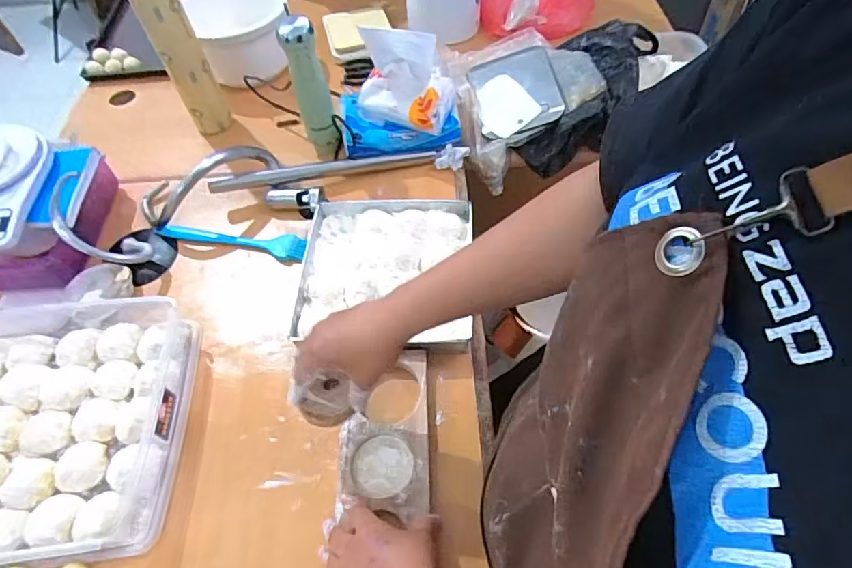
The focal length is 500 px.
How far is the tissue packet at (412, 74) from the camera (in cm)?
76.5
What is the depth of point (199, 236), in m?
0.755
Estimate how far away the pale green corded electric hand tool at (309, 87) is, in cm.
78.2
